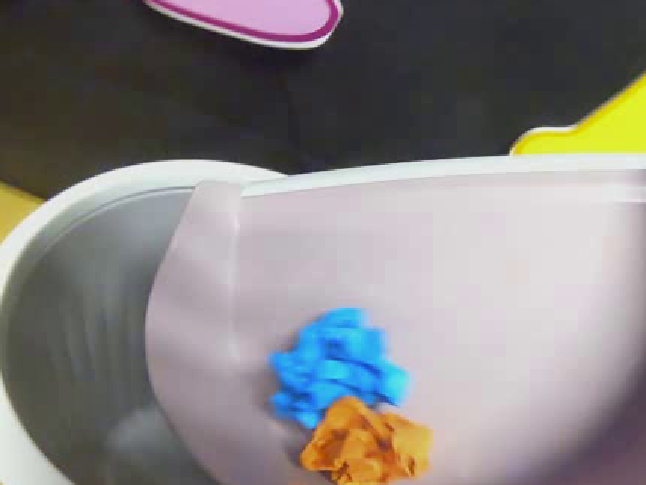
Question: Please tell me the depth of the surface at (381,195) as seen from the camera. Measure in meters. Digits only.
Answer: 0.18

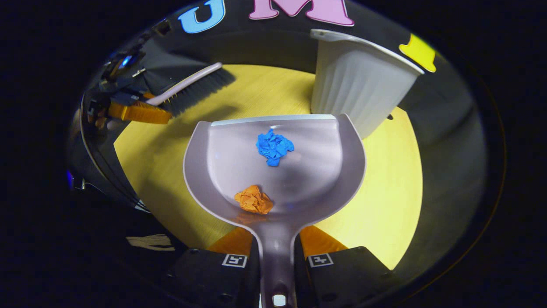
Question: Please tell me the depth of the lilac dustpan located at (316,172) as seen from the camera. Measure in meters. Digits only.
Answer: 0.15

